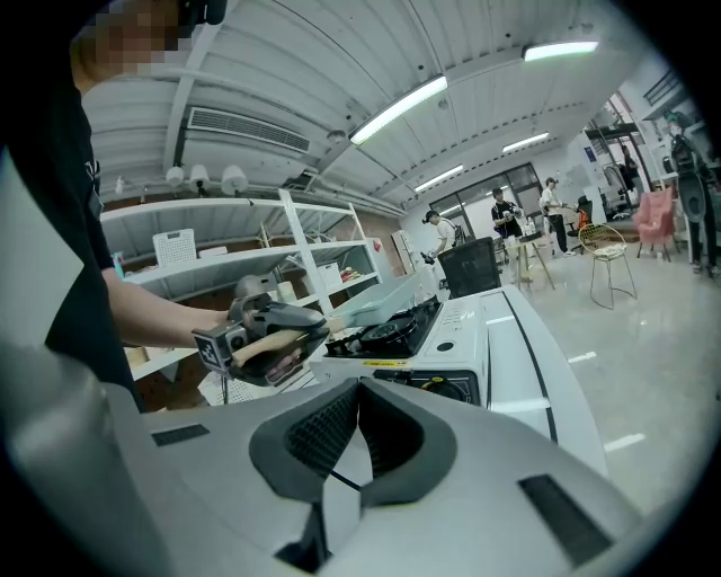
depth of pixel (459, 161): 3.219 m.
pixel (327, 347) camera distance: 0.355 m.
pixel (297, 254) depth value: 1.334 m.
